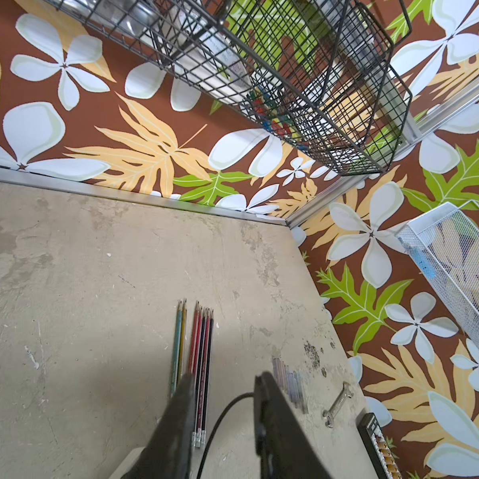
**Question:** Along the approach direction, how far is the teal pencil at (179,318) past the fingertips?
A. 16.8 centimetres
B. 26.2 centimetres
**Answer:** B. 26.2 centimetres

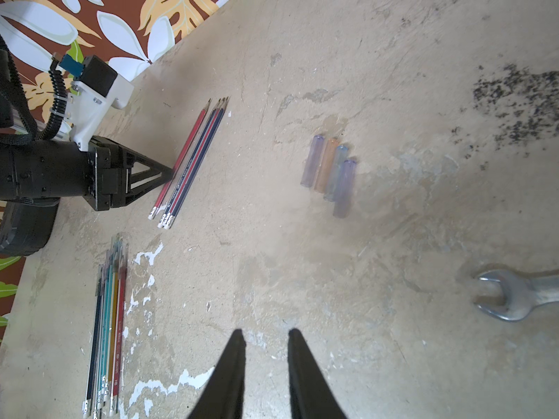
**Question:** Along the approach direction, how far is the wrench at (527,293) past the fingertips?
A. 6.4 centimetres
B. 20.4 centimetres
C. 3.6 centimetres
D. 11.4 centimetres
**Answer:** C. 3.6 centimetres

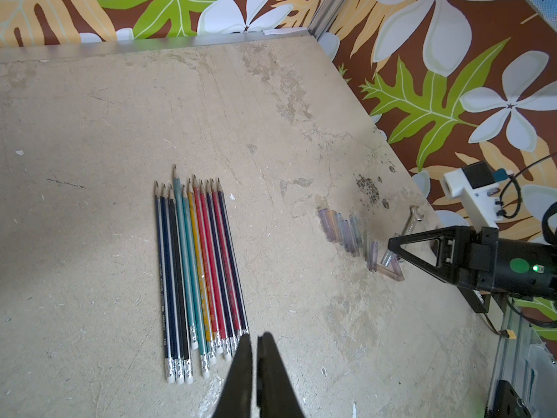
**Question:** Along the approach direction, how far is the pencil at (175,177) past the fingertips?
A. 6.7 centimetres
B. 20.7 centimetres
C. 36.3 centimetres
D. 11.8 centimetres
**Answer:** B. 20.7 centimetres

